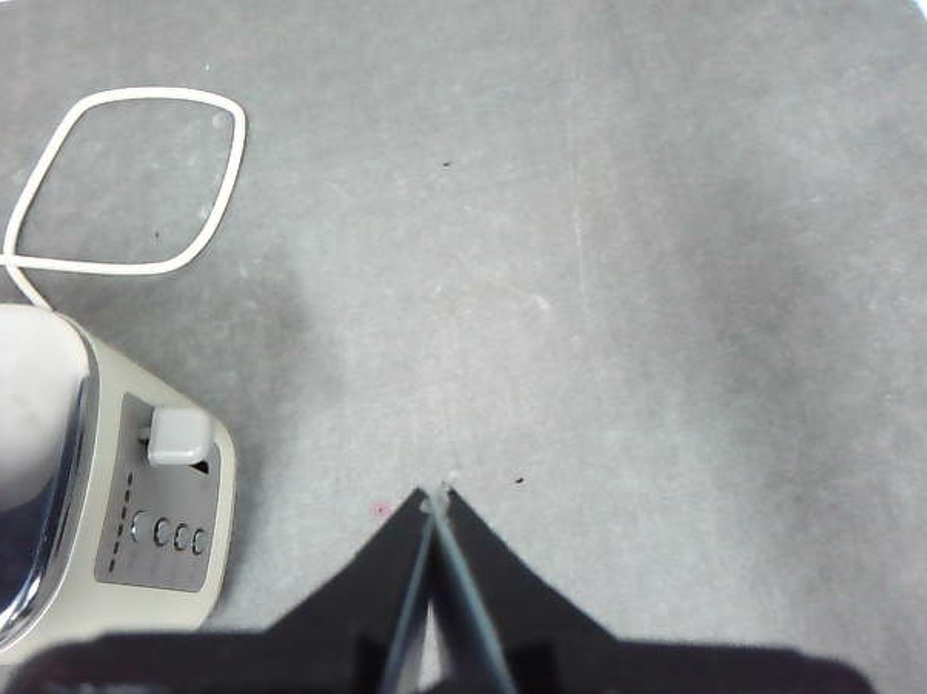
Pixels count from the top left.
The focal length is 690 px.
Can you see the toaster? Yes
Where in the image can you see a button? (162, 531)
